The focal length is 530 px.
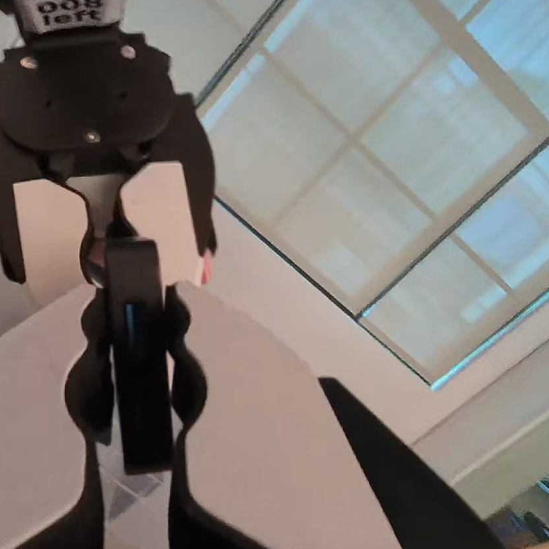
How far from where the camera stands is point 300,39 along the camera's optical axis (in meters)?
2.871

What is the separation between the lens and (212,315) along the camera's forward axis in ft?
0.368

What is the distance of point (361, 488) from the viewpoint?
7.7cm

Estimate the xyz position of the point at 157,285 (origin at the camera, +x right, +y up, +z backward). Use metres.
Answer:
(-0.028, -0.003, -0.121)

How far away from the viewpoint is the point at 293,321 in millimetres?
3293

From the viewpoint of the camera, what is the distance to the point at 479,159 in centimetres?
325.9

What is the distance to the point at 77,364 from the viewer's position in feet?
0.300

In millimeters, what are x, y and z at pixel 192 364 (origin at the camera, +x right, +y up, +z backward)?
(-16, -17, -97)

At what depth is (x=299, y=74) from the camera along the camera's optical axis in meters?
2.923

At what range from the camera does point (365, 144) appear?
3.104 m

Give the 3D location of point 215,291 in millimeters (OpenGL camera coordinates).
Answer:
(-373, -111, -3124)

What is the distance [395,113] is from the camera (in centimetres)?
309.0
